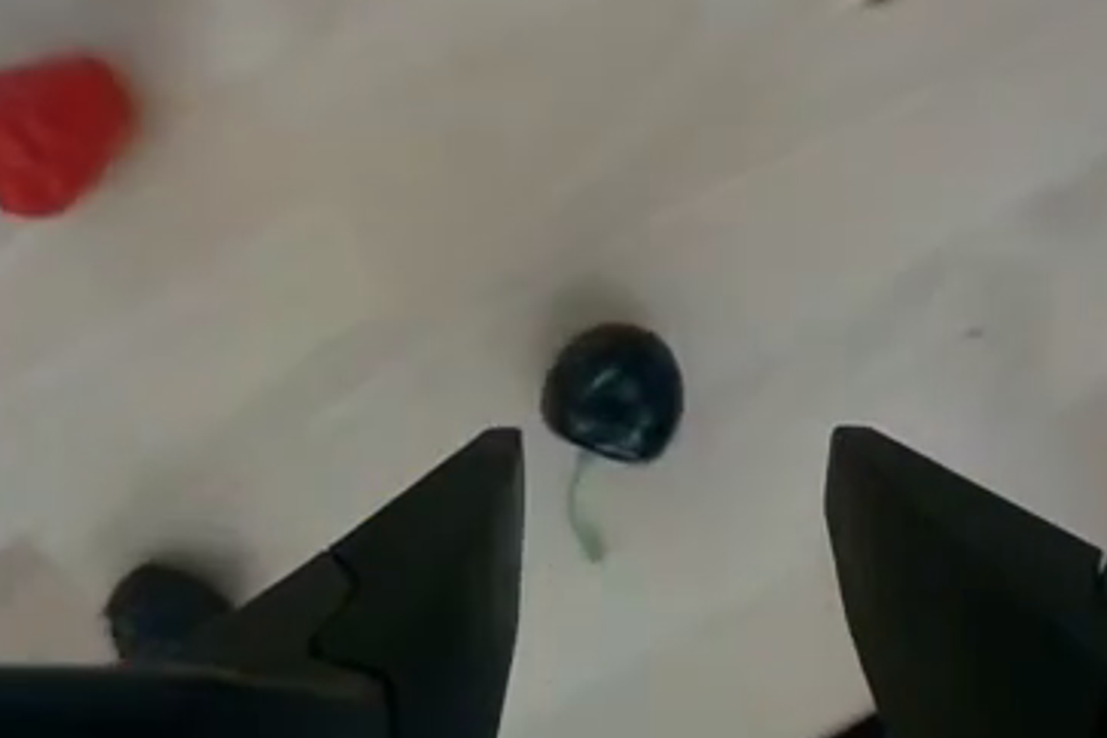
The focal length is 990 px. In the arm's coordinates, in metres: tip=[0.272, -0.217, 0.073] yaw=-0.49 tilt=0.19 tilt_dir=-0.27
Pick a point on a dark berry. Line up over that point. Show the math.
Dark berry: pixel (614, 394)
Spot straight below the gripper: (537, 267)
Gap right in the image: about 0.012 m
Gap up in the image: about -0.021 m
Image right, in the arm's axes = (cos(yaw), sin(yaw)) = (cos(-0.49), sin(-0.49)) = (0.882, -0.471)
Image up, in the arm's axes = (-sin(yaw), cos(yaw)) = (0.471, 0.882)
Move = gap right * image right + gap up * image up = 0.012 * (0.882, -0.471) + (-0.021) * (0.471, 0.882) = (0.001, -0.024) m
Target = tip + move = (0.272, -0.217) + (0.001, -0.024) = (0.273, -0.241) m
Distance to move = sqrt(0.001^2 + (-0.024)^2) = 0.024 m
Lined up already (within 0.02 m)? 0.024 >= 0.02, so no
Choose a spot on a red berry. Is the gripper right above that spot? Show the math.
Red berry: pixel (38, 132)
Spot straight below the gripper: (537, 267)
Gap right in the image: about -0.084 m
Gap up in the image: about 0.029 m
Image right, in the arm's axes = (cos(yaw), sin(yaw)) = (cos(-0.49), sin(-0.49)) = (0.882, -0.471)
Image up, in the arm's axes = (-sin(yaw), cos(yaw)) = (0.471, 0.882)
Move = gap right * image right + gap up * image up = -0.084 * (0.882, -0.471) + 0.029 * (0.471, 0.882) = (-0.060, 0.065) m
Target = tip + move = (0.272, -0.217) + (-0.060, 0.065) = (0.212, -0.152) m
Distance to move = sqrt((-0.060)^2 + 0.065^2) = 0.088 m
Lined up (within 0.02 m)? 0.088 >= 0.02, so no
